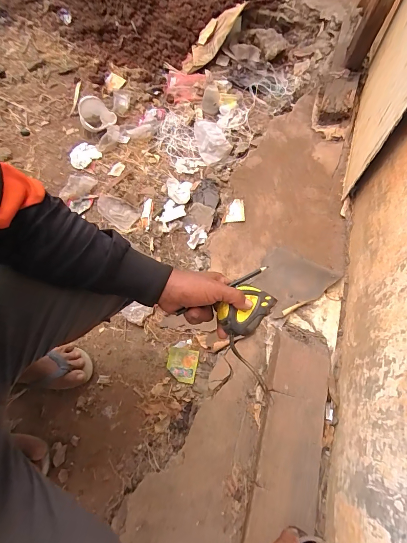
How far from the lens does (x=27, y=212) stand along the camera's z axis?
1.225 ft

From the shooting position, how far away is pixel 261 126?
119.6cm

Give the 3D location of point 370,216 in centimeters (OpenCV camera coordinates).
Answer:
(42.8, -14.2, 77.7)

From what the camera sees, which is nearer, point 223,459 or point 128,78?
point 223,459

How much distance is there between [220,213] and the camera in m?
0.97

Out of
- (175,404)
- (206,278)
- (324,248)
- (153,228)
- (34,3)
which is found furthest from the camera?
(34,3)

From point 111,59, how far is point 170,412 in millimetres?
1523

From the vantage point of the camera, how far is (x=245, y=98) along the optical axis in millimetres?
1262

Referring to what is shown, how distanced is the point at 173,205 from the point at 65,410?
26.21 inches

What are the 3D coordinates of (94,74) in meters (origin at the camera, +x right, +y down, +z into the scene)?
(-0.484, -0.877, 1.354)

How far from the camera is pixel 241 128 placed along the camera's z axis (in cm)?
118.8

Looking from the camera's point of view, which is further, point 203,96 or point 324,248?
point 203,96

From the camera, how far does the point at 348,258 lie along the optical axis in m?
0.84

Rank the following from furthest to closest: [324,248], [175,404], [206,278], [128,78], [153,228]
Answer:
1. [128,78]
2. [153,228]
3. [324,248]
4. [175,404]
5. [206,278]

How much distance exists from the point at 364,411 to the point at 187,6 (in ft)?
5.92

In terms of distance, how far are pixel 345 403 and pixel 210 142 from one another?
0.94 metres

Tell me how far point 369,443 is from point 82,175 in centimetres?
110.6

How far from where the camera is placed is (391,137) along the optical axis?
0.75 meters

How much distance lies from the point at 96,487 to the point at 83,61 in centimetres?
165.2

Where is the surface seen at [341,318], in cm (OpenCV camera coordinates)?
(34.1, 11.6, 75.3)

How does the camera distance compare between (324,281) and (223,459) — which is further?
(324,281)

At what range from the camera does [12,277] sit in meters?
0.43

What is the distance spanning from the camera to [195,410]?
710mm
